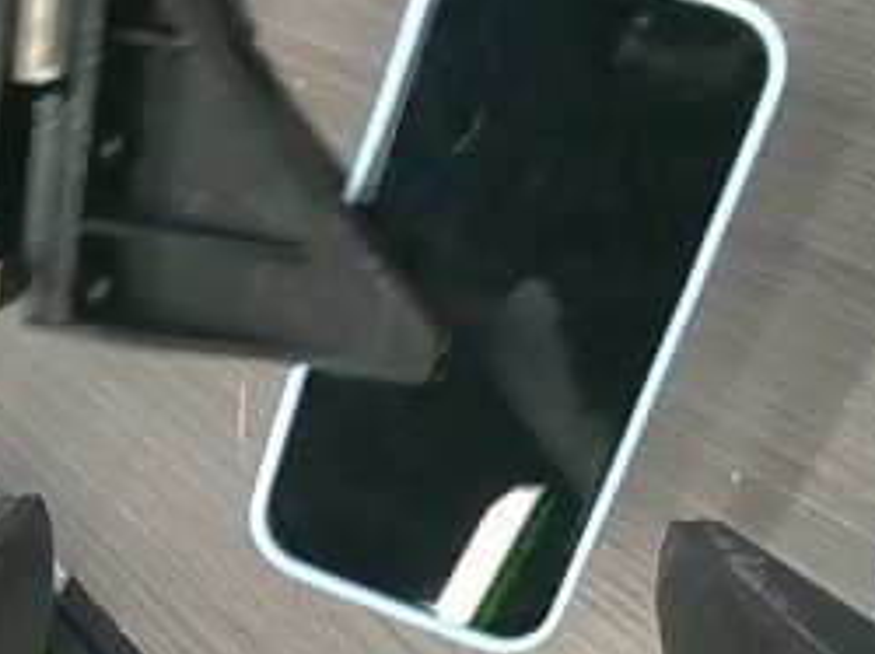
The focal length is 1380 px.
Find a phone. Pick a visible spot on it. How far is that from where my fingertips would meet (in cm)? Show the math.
Where the fingertips would meet: at (346, 545), depth ≈ 14.9 cm
Phone: at (582, 99), depth ≈ 27.7 cm
Forward = object depth - fingertip depth = 27.7 - 14.9 = 12.8 cm
Right of the fingertips ≈ 4.5 cm
Down from the fingertips ≈ -7.5 cm
Straight-line distance = √(forward² + right² + down²) = √(12.8² + 4.5² + (-7.5)²) = 15.5 cm
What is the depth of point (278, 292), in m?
0.286
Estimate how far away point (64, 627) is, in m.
0.538
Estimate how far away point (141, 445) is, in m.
0.538
